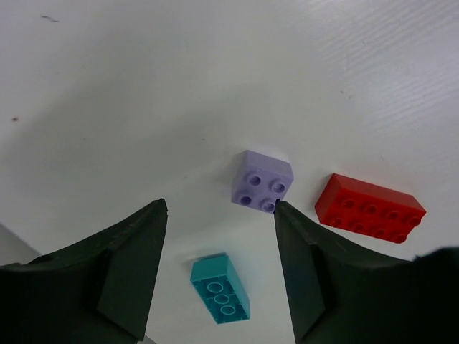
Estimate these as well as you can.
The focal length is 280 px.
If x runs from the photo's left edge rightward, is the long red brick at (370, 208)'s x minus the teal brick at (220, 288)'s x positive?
Yes.

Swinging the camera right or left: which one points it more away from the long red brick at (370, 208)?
Left.

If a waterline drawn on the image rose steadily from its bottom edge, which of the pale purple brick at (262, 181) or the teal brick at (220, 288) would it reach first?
The teal brick.

